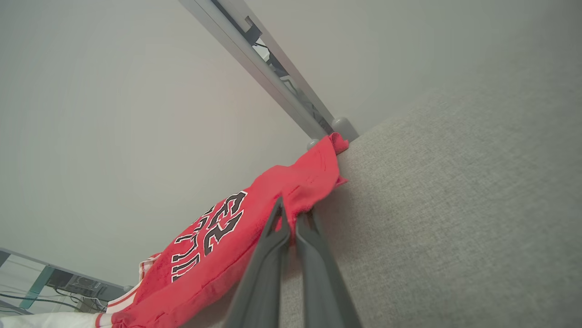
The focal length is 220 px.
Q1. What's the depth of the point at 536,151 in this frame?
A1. About 4.7 inches

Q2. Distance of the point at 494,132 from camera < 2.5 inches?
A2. No

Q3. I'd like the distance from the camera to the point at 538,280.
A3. About 3.5 inches

